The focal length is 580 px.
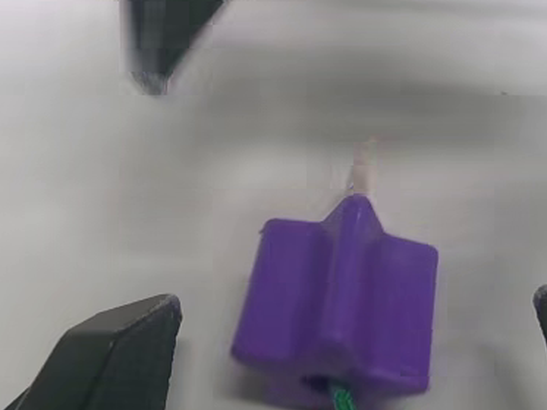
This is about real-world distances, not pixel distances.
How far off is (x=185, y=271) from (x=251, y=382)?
27mm

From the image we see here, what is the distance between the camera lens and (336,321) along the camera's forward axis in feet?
0.267

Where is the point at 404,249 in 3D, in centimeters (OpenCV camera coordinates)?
(2.2, 0.8, 9.6)

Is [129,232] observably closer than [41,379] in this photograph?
No

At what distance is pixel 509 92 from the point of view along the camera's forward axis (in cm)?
15.2

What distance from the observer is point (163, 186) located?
12.9cm

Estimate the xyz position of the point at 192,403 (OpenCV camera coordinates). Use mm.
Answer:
(-14, 35, 99)

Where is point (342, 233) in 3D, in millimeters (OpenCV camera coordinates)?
(11, 5, 95)

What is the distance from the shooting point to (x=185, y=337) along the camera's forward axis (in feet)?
0.351

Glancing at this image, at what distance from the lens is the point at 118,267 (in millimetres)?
116

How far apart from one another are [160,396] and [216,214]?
4.8 cm

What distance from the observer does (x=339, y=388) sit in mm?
88

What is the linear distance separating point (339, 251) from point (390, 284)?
0.40 inches

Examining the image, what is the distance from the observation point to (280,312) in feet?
0.293

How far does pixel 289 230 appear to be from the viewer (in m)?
0.100

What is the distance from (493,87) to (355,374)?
0.102 m

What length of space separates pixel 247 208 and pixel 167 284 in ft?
0.080

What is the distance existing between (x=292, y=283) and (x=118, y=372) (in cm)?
3.2

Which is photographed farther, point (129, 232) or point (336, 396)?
point (129, 232)

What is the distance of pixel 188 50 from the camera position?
0.101 m
